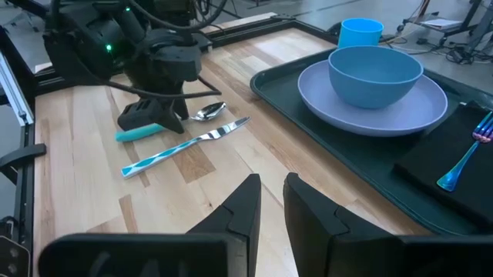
Should a person facing the camera turn right to look at the smooth lavender plate at pixel [323, 95]?
a. yes
b. no
=> b
If the hand sits mid-frame, which side of it, right or left, has more room to spare because of the smooth lavender plate at pixel [323, 95]?
a. left
b. right
=> a
